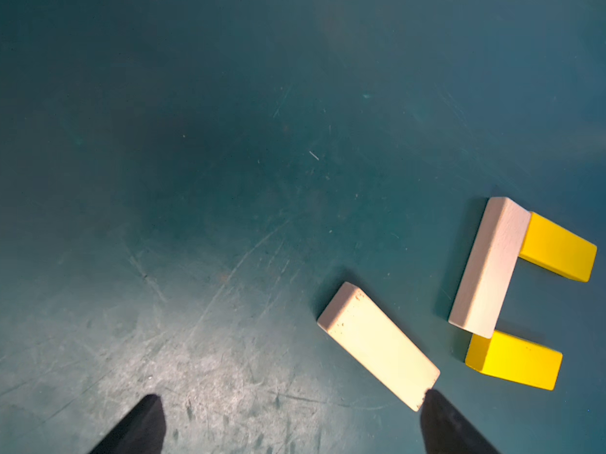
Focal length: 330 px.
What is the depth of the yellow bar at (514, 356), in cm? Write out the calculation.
Actual size ≈ 2.8 cm
Edge pixels: (508, 379), (520, 339)
Apparent size = √((520 - 508)² + (379 - 339)²) = 42 px
Depth = focal length · actual size / apparent size = 330 · 2.8 / 42 = 22.0 cm
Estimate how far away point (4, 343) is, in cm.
13.1
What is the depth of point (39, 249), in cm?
13.3
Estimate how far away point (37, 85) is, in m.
0.128
